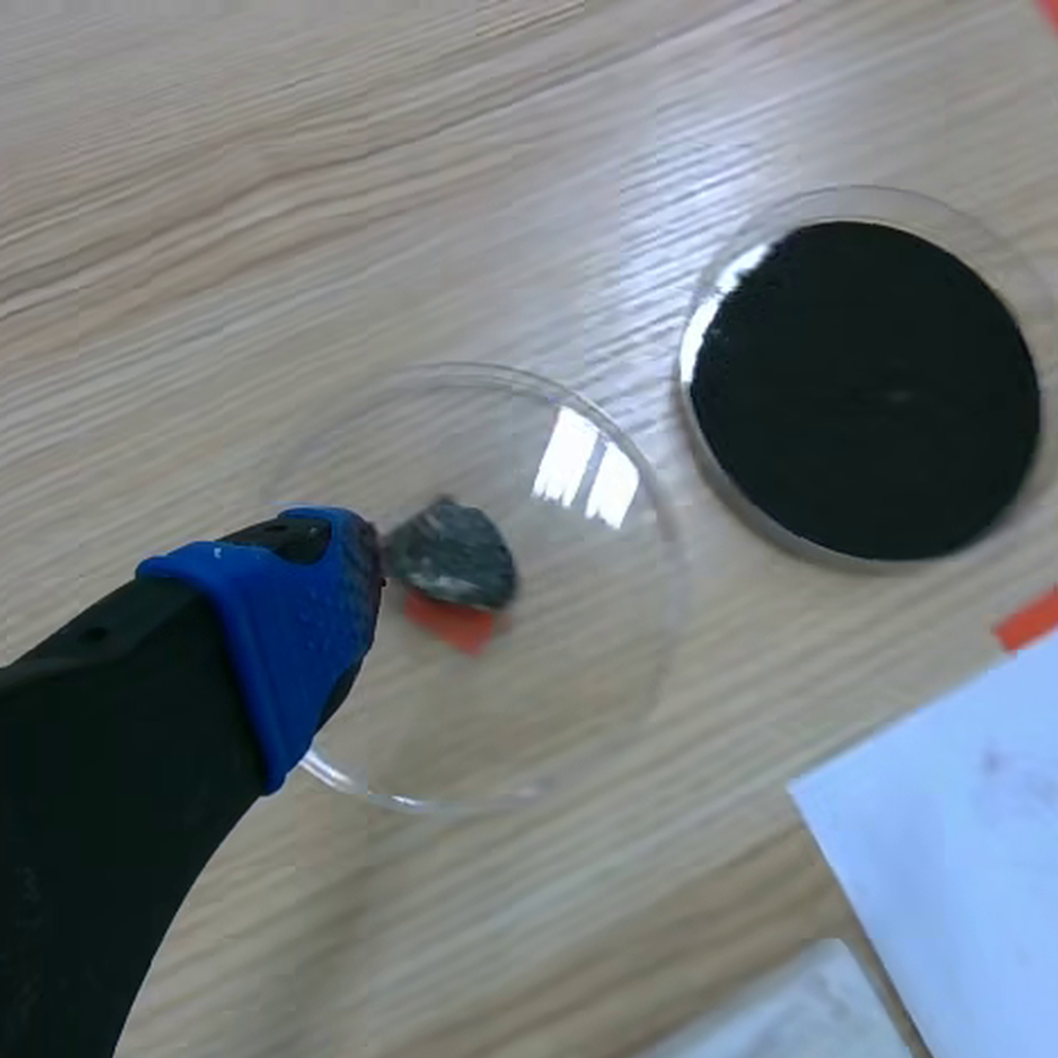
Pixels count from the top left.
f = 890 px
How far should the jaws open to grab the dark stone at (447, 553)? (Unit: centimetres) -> Approx. 2.7 centimeters
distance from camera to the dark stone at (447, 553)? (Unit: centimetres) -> Approx. 17.6 centimeters
